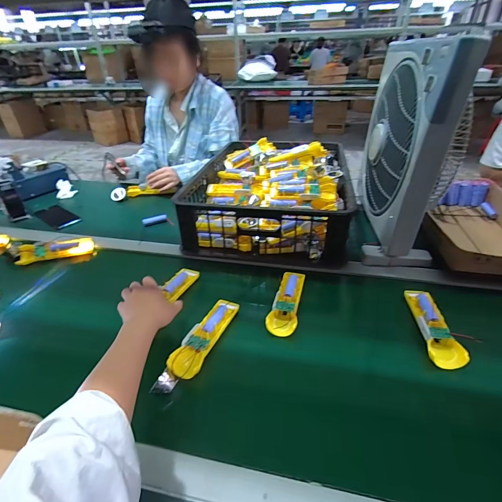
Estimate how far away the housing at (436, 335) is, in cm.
53.2
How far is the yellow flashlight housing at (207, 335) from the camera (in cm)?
52.5
